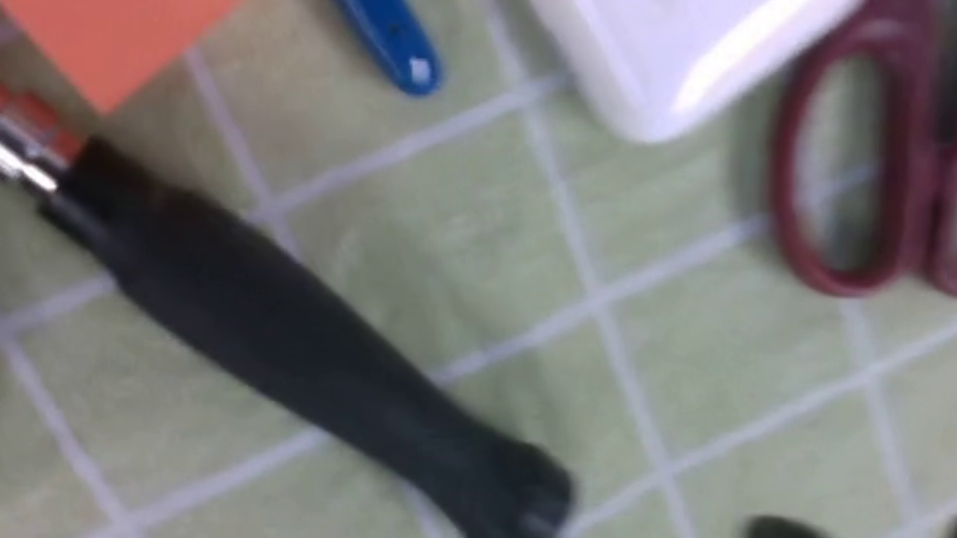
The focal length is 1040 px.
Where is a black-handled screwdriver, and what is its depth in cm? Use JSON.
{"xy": [189, 261], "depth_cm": 15.7}
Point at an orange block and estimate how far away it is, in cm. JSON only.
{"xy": [112, 23], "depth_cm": 13.4}
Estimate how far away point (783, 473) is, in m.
0.215
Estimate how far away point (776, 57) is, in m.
0.173
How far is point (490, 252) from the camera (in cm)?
18.6
